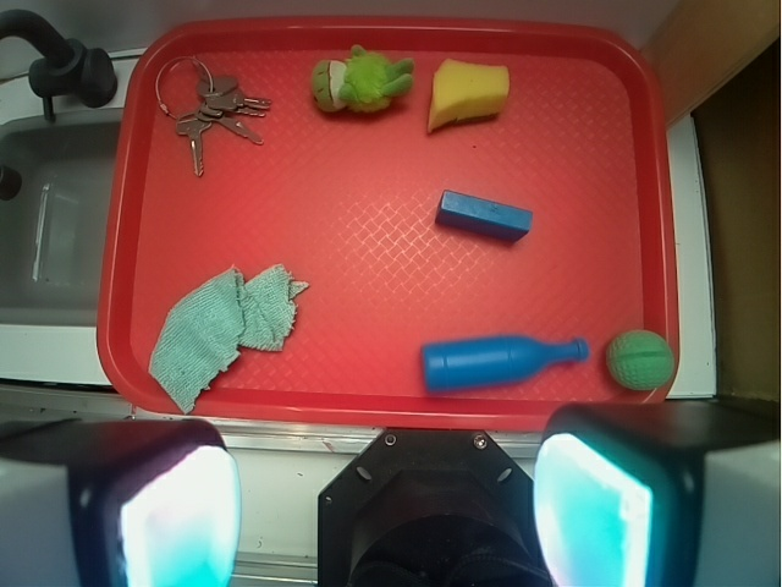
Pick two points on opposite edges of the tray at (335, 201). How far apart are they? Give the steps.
Physical span ≈ 43.0 cm
Edges: (110, 214), (670, 230)
Apparent span = √((670 − 110)² + (230 − 214)²) = 560 px
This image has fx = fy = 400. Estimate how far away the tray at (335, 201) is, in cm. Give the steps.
Distance from the camera = focal length × physical span / apparent span = 400 × 43.0 / 560 = 30.7 cm
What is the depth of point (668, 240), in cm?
28.8
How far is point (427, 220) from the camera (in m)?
0.31
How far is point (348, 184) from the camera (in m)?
0.32
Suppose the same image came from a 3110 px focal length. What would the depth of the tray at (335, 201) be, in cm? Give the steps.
Distance from the camera = focal length × physical span / apparent span = 3110 × 43.0 / 560 = 238.8 cm
